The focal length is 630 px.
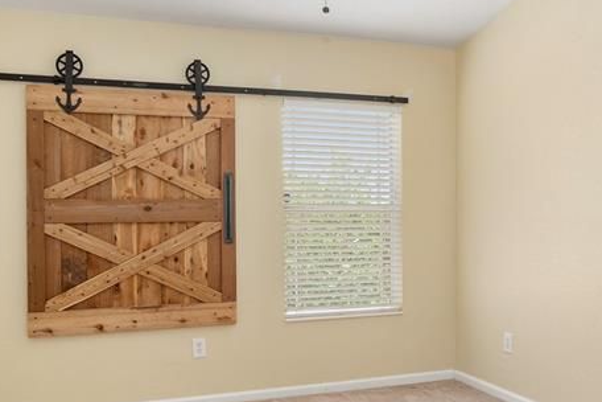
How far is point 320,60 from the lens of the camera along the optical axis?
173 inches

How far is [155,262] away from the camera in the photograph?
4.00m

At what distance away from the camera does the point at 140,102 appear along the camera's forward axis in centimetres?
401

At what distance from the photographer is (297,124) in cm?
434

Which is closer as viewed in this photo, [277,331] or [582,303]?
[582,303]

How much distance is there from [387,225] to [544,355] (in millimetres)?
1403

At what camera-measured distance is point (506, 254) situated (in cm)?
404

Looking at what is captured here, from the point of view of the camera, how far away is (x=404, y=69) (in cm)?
458

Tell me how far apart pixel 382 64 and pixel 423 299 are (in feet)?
5.66

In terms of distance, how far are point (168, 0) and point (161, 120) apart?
28.9 inches

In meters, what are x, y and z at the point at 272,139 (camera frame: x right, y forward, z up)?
(-0.18, 4.28, 0.41)

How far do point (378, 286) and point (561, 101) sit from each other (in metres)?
1.78

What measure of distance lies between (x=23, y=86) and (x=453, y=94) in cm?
290

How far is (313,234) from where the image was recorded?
437 centimetres

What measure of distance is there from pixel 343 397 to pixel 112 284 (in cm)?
167

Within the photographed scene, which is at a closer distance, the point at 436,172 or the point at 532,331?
the point at 532,331

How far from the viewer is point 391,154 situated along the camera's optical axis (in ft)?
14.9

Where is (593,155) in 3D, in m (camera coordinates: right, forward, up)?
(1.55, 3.28, 0.24)

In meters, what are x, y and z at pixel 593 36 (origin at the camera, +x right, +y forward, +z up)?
(1.54, 3.28, 0.86)

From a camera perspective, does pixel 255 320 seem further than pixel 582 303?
Yes

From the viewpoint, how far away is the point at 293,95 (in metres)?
4.30
